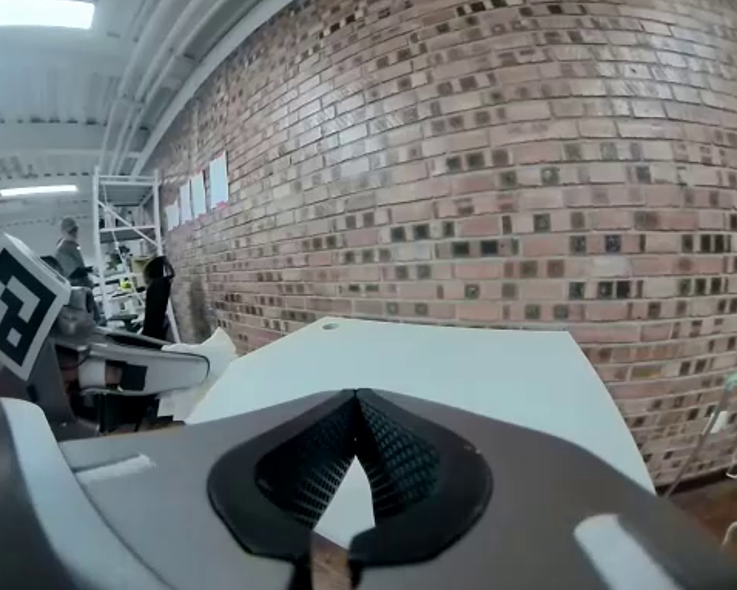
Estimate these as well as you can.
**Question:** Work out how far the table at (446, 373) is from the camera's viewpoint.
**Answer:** Roughly 0.45 meters.

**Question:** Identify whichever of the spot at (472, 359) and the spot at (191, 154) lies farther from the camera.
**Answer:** The spot at (191, 154).

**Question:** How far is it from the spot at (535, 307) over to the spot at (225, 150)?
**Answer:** Roughly 1.61 meters.

